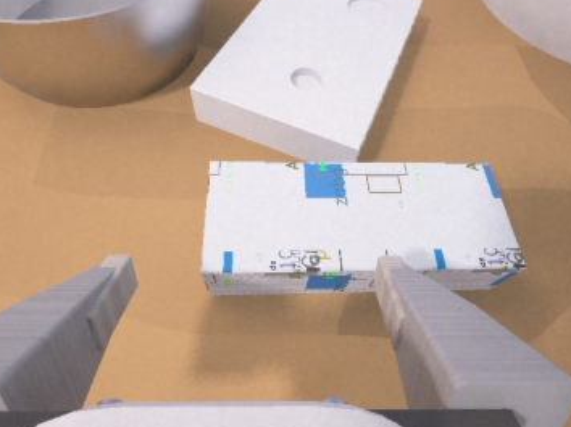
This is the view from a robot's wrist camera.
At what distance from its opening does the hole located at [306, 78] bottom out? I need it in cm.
0.5 centimeters
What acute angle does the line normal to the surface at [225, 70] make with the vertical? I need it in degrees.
0 deg
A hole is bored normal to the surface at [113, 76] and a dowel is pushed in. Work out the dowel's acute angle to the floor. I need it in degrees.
12 deg
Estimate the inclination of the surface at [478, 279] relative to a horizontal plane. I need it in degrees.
90 deg
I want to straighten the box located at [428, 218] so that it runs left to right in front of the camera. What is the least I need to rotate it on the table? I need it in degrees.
2 deg
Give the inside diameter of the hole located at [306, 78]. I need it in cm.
1.7 centimeters
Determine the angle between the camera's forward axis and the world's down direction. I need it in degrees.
29 deg
